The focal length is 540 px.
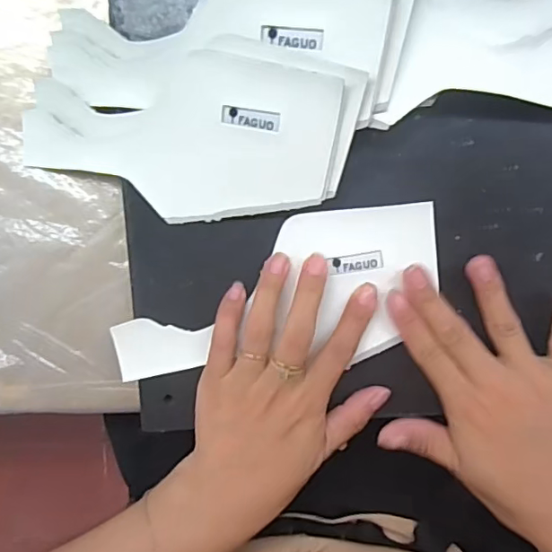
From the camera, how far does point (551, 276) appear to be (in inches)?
13.12

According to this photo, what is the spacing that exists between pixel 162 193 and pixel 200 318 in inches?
3.30

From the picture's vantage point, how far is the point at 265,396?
1.082 feet

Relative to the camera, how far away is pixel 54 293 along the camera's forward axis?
37.4 centimetres

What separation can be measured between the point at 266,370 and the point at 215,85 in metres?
0.171

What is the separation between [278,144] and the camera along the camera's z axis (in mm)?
309

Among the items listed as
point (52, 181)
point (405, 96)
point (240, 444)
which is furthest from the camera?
point (52, 181)

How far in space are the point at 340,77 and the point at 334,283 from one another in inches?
4.91

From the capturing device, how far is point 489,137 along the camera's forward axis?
321 millimetres

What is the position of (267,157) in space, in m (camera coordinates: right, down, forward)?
(-0.005, -0.071, 0.314)

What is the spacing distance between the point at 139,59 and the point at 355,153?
14.3cm

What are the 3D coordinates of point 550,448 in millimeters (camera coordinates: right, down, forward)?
(149, 92, 304)

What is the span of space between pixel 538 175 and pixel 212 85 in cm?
20.5

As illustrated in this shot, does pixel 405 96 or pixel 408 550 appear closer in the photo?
pixel 405 96

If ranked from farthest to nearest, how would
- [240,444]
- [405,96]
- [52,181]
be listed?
[52,181] > [240,444] > [405,96]

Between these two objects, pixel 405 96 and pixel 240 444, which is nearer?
pixel 405 96

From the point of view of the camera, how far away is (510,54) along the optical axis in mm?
299

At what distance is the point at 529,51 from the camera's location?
0.299 m

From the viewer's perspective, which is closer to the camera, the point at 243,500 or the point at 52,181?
the point at 243,500

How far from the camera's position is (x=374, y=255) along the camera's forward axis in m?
0.338

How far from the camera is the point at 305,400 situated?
331 millimetres

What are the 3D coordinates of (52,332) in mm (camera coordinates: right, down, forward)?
(-155, 38, 378)

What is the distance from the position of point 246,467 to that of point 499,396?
15.1 centimetres
